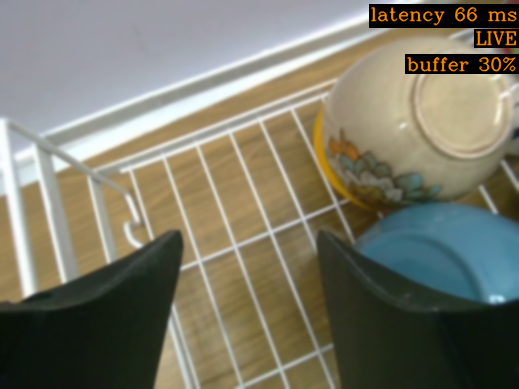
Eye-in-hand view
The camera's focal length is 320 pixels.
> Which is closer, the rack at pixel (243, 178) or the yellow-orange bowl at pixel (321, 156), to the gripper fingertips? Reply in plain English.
The yellow-orange bowl, it's closer.
